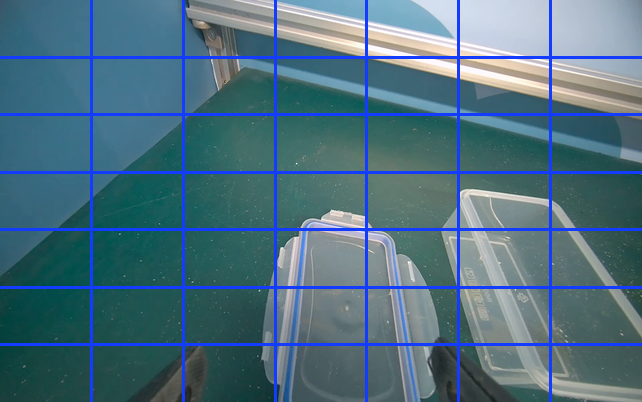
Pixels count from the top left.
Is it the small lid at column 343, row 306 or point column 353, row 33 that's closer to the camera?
small lid at column 343, row 306
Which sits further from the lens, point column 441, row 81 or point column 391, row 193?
point column 441, row 81
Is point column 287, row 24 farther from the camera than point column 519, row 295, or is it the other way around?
point column 287, row 24
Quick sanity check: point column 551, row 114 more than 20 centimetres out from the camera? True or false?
true
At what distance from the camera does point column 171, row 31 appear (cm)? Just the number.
29.4
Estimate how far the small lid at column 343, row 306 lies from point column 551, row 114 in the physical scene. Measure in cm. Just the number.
41.2
